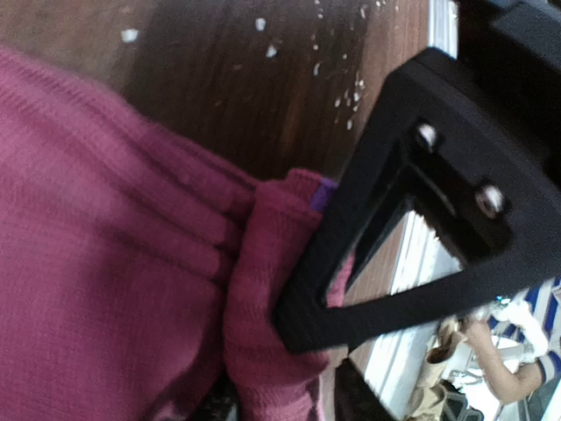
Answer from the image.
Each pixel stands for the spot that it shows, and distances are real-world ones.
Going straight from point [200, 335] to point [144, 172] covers 5 centimeters.
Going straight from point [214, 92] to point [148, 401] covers 8 centimeters.
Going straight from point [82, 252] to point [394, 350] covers 27 centimeters.
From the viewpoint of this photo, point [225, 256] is 8 centimeters away.
